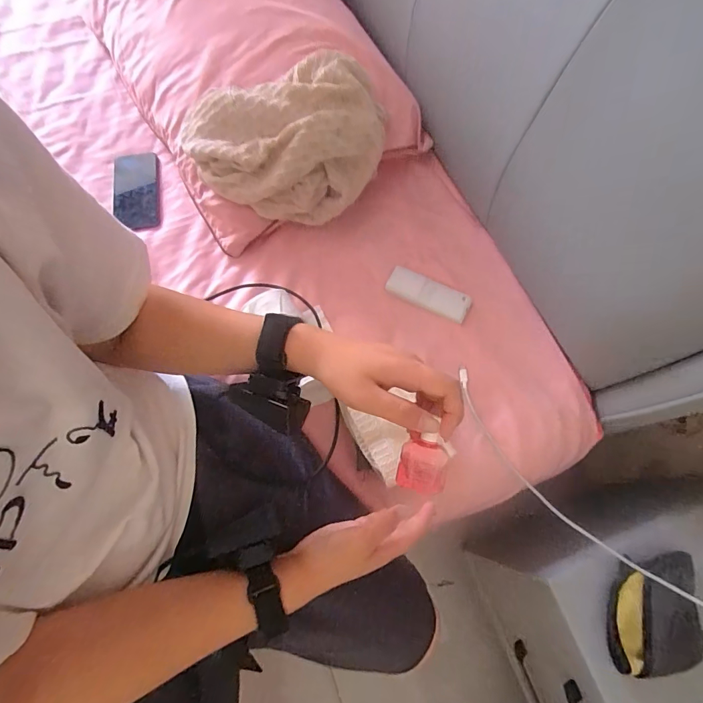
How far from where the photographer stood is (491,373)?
574 millimetres

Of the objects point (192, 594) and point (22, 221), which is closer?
point (22, 221)

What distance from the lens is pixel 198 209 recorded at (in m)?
0.643

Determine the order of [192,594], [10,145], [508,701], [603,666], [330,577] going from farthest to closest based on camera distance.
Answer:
[508,701] > [603,666] > [330,577] > [192,594] > [10,145]

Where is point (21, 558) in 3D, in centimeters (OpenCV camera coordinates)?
(-23.4, 14.7, 28.0)

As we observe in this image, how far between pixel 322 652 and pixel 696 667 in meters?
0.429

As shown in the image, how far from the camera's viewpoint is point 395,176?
26.33 inches

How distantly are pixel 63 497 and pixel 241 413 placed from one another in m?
0.186

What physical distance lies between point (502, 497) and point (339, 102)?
569mm

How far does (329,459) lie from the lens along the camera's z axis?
20.27 inches

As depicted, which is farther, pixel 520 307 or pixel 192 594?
pixel 520 307

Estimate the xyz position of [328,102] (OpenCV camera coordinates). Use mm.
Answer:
(-30, -329, 524)

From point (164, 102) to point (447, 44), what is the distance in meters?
0.687

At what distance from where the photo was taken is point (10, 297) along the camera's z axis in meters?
0.204

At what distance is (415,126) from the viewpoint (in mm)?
639

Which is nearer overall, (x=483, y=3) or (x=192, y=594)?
(x=192, y=594)

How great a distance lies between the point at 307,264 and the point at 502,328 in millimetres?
322

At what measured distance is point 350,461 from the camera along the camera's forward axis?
20.55 inches

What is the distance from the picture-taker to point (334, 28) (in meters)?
0.620

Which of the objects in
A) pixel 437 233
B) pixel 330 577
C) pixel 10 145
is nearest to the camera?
pixel 10 145

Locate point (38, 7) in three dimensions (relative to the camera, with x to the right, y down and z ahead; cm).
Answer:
(-66.0, -72.5, 82.8)

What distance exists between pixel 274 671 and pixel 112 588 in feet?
2.201

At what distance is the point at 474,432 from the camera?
0.534 metres
